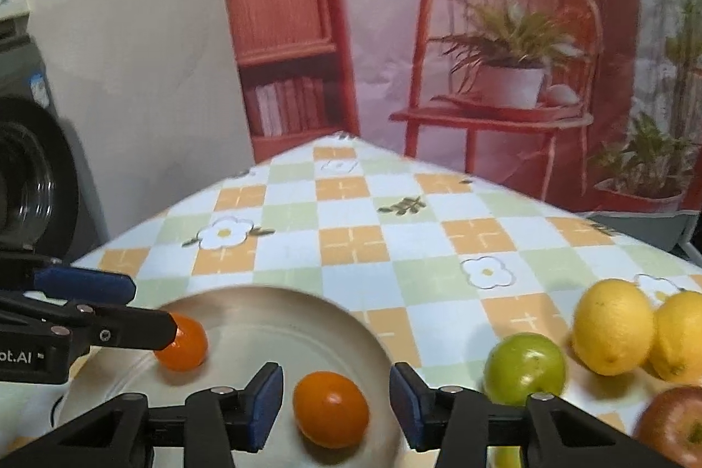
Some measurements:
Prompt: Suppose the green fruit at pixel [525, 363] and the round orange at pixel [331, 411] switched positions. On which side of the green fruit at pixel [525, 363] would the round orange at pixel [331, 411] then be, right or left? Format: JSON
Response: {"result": "right"}

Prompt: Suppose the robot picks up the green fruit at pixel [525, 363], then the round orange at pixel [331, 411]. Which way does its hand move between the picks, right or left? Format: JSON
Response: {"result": "left"}

